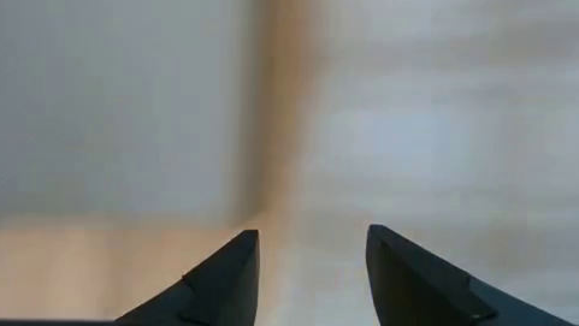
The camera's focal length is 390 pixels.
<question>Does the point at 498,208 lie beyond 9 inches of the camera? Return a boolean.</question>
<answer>False</answer>
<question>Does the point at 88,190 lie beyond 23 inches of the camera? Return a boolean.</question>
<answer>False</answer>
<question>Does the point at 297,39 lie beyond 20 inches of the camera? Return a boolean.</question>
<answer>False</answer>
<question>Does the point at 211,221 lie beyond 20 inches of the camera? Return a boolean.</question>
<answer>False</answer>
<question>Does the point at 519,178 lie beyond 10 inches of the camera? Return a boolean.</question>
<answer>False</answer>
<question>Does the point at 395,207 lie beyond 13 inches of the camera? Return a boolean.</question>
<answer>False</answer>
